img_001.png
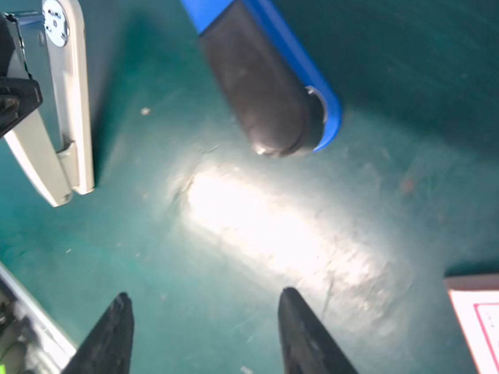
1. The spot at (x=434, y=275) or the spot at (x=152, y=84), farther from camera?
The spot at (x=152, y=84).
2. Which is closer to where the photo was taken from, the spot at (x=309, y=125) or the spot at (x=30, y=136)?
The spot at (x=309, y=125).
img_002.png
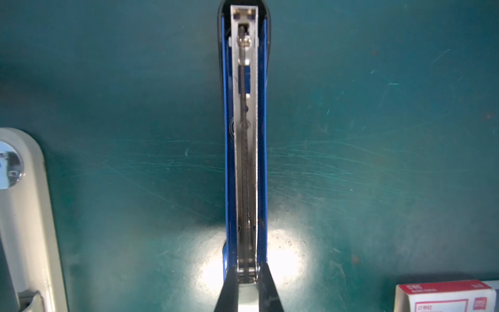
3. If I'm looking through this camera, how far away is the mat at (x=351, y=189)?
5.0 in.
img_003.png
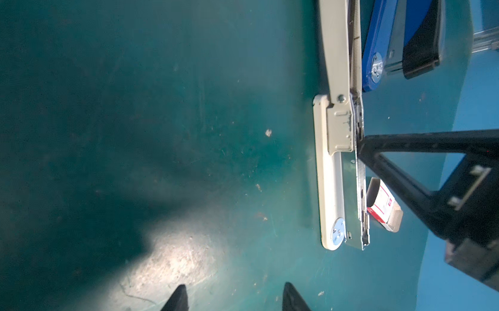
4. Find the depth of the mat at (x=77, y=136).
3.2 in.
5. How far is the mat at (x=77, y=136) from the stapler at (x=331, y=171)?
7.4 in.
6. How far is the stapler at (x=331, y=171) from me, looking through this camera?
7.5 in.
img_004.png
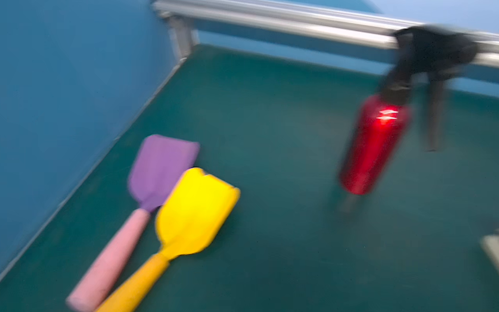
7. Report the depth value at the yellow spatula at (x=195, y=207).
11.0 in.
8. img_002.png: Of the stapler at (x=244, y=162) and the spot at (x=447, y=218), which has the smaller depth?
The stapler at (x=244, y=162).
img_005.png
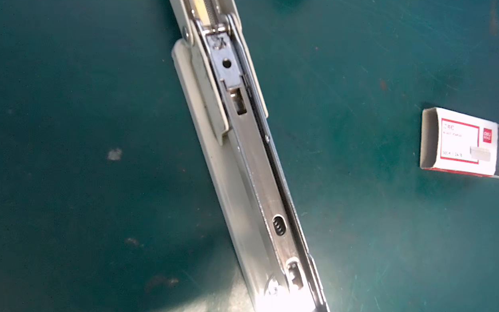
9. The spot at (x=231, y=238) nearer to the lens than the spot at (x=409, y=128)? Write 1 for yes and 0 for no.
1
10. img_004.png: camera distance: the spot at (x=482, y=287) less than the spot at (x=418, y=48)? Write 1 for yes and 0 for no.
0
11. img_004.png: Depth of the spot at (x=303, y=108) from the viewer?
16.4 in.
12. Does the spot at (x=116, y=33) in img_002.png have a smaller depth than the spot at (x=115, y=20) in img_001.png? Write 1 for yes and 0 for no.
1
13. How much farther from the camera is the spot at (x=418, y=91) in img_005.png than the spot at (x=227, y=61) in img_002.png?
3.5 in.
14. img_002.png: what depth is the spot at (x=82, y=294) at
5.1 in.
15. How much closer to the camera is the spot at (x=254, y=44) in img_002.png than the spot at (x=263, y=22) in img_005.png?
2.5 in.
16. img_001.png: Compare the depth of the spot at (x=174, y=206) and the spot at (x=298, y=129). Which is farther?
The spot at (x=174, y=206).
